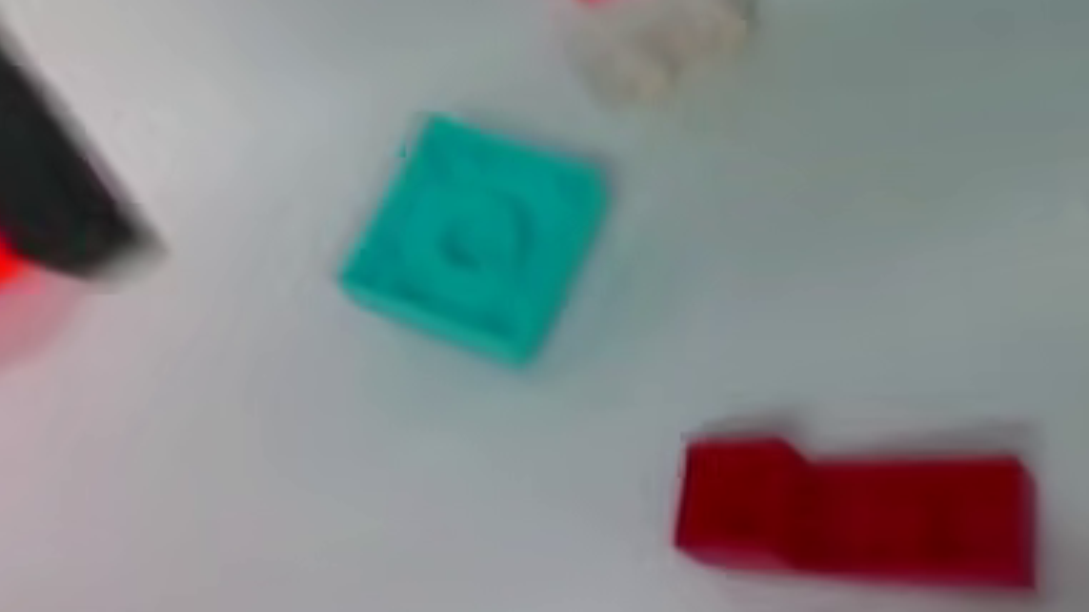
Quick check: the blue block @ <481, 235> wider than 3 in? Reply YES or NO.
NO.
